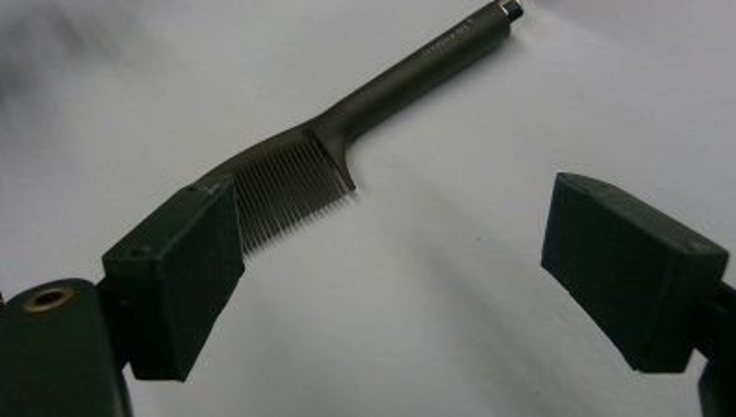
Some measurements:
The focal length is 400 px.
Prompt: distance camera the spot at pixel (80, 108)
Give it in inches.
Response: Around 10.4 inches

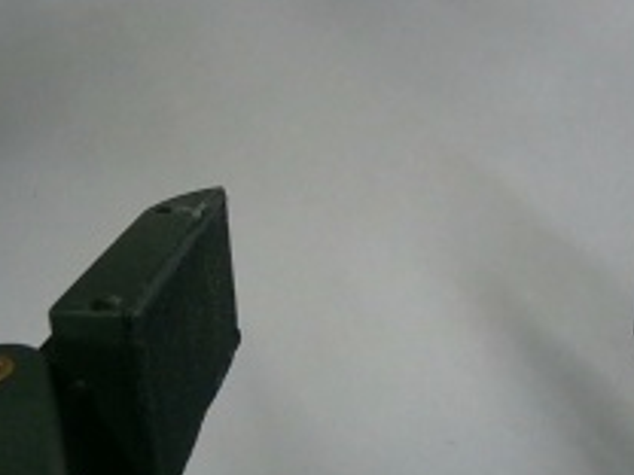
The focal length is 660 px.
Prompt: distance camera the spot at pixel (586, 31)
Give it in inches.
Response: Around 7.3 inches

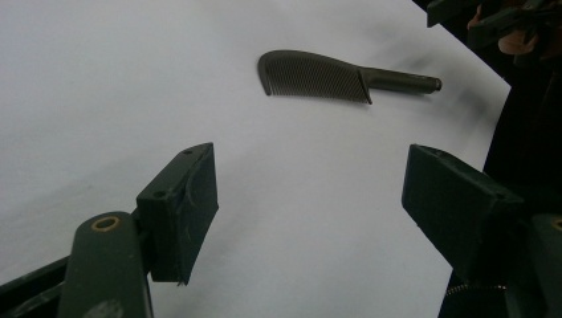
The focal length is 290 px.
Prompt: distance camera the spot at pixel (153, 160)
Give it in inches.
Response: Around 6.2 inches

